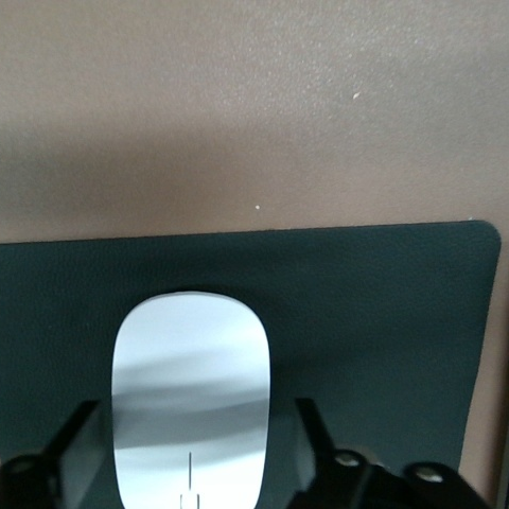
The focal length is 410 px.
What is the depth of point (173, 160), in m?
0.143
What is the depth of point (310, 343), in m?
0.168
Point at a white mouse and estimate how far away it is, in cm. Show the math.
Pixel: (190, 392)
Edges: (112, 400), (269, 400)
Size in pixels = 269 - 112 = 157 px
Physical size ≈ 5.8 cm
Depth = focal length · physical size / size in pixels = 410 · 5.8 / 157 = 15.1 cm
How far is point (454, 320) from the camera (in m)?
0.169
